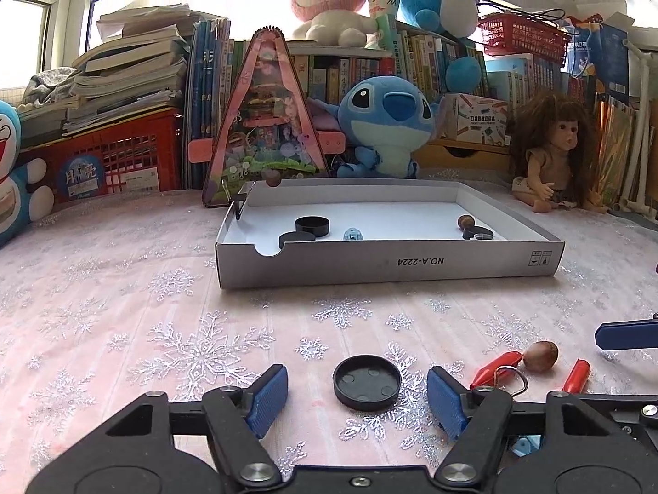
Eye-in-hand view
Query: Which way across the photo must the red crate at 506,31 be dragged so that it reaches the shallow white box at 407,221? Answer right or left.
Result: Left.
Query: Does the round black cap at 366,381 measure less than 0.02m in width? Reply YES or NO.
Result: NO.
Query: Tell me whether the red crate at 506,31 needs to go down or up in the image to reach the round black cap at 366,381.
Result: Down.
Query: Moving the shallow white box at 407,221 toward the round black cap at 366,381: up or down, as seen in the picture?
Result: Down.
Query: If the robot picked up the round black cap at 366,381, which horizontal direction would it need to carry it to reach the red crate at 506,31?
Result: Right.
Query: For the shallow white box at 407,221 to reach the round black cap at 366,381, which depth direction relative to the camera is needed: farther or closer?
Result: Closer.
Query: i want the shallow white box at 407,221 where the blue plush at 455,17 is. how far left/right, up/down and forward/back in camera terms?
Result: 0.139m to the right / 0.471m up / 0.125m forward.
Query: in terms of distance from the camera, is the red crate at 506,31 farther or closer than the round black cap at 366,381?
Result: Farther.
